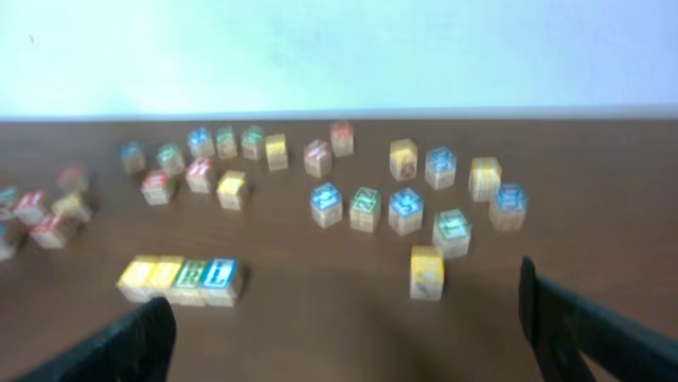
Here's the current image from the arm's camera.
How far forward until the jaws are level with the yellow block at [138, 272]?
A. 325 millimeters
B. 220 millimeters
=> B.
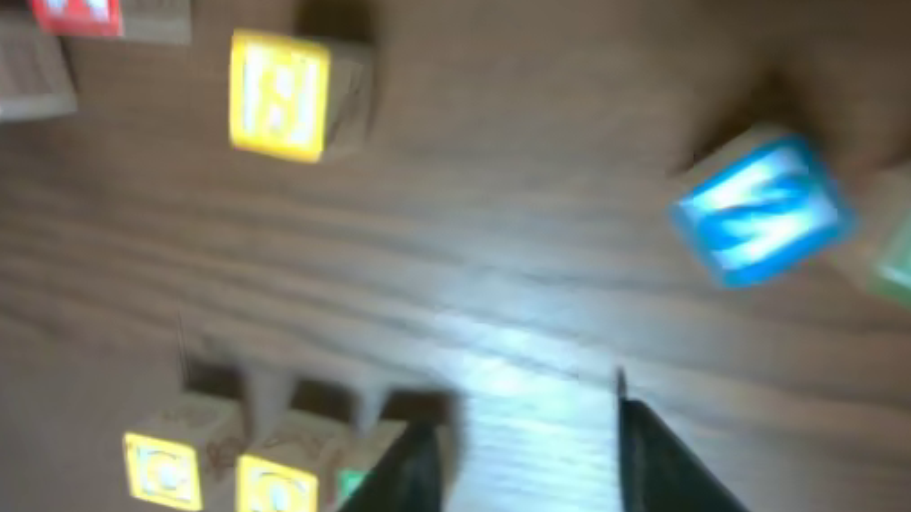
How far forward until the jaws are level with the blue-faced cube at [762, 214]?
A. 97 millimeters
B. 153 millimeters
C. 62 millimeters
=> C.
